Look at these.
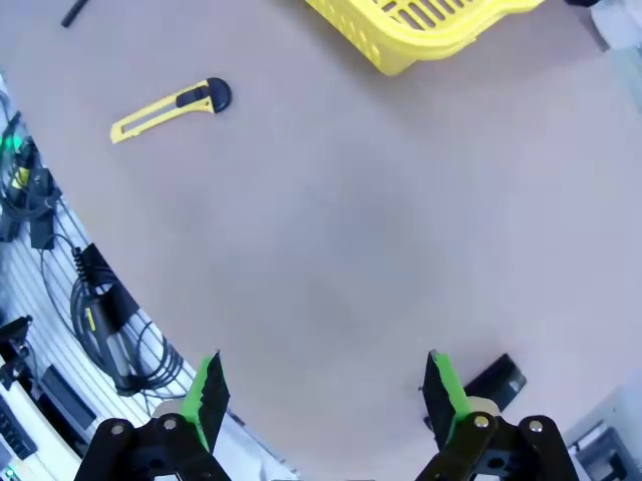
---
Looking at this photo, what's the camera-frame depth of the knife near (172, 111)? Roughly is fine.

13 inches

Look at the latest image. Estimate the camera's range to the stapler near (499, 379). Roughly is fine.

13 inches

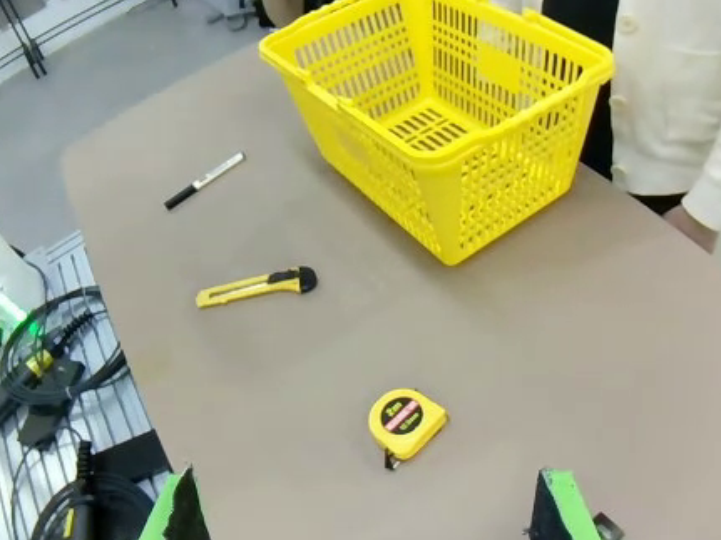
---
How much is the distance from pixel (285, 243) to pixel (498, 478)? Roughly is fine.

15 inches

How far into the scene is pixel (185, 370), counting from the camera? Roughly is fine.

25 inches

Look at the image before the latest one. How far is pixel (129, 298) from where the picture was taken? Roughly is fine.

21 inches

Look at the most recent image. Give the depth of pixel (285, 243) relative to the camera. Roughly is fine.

29 inches

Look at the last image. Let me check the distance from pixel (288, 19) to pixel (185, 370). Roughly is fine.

86 inches

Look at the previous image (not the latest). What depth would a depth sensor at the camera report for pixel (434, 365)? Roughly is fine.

5 inches

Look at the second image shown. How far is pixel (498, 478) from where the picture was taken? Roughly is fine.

20 inches

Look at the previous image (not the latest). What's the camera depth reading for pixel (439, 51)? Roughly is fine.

5 inches

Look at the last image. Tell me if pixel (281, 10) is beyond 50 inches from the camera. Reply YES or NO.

YES

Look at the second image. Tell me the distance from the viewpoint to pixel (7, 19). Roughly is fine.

136 inches

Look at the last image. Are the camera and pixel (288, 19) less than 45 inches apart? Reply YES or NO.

NO

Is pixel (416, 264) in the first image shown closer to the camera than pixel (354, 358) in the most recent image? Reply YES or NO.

YES

